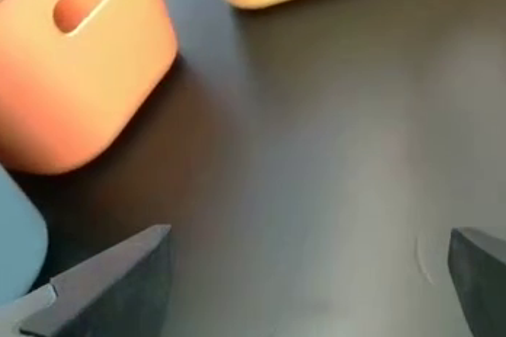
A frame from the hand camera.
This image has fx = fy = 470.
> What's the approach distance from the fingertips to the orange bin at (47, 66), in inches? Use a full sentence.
The approach-axis offset between the TCP and the orange bin at (47, 66) is 6.6 inches.
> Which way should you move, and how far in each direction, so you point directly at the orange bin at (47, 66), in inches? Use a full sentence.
Centering the claw on the orange bin at (47, 66) means moving it 5.3 inches to the left and 0.8 inches up.
